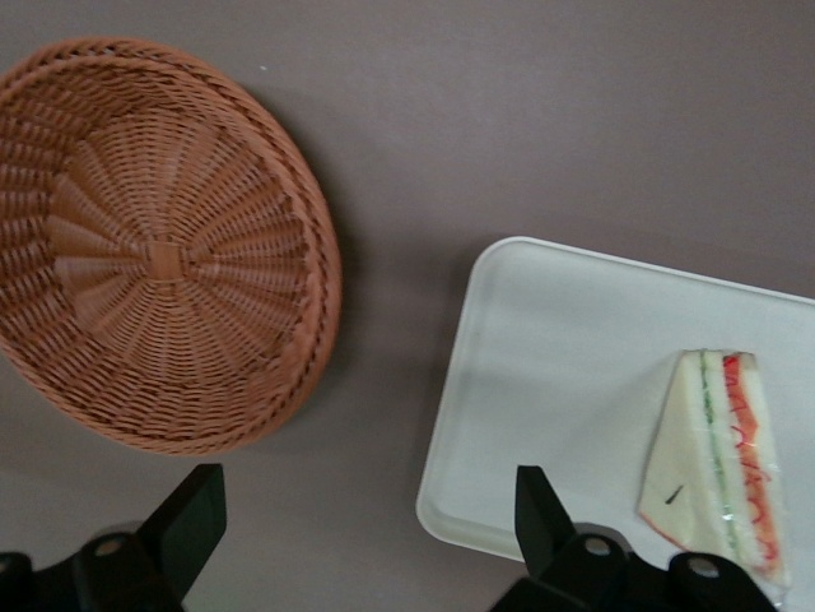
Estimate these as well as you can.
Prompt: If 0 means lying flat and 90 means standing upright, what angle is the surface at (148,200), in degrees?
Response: 2

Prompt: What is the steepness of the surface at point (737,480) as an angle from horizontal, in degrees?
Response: 48

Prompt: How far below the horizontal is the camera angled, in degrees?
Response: 72

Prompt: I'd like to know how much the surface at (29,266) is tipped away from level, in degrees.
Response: 58

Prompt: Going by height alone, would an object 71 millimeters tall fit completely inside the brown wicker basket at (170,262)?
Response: Nope.

